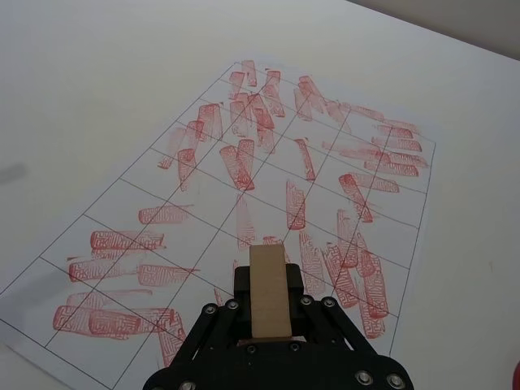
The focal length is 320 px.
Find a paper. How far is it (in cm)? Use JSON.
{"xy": [279, 156], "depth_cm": 22.3}
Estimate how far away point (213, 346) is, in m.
0.124
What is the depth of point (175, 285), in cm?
17.7
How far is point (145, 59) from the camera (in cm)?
26.0
